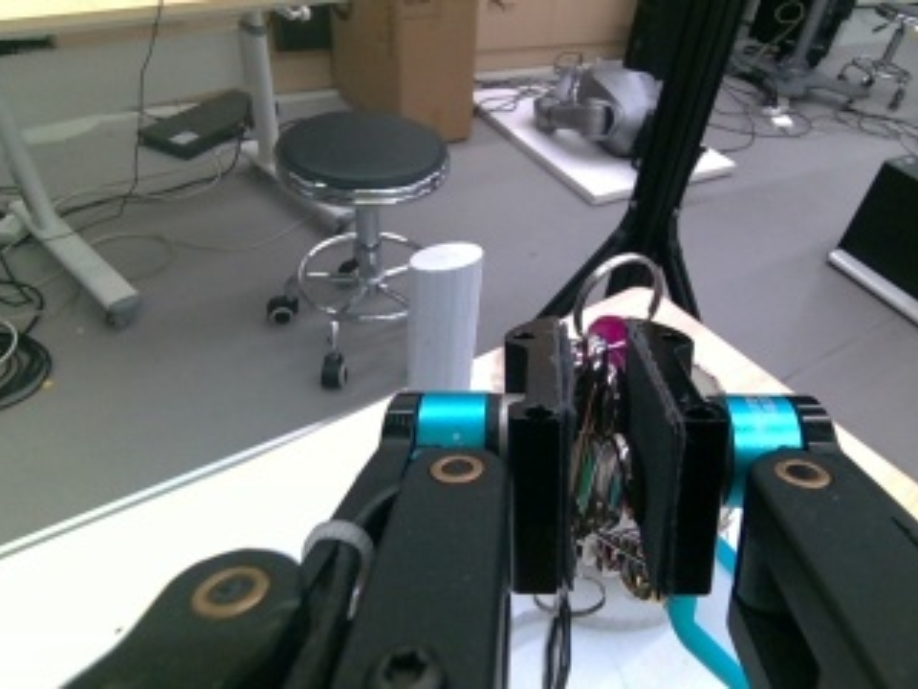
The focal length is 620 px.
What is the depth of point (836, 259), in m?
1.95
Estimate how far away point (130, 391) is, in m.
1.22
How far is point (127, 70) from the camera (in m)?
1.44
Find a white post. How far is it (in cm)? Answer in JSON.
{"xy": [443, 314], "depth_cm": 17.1}
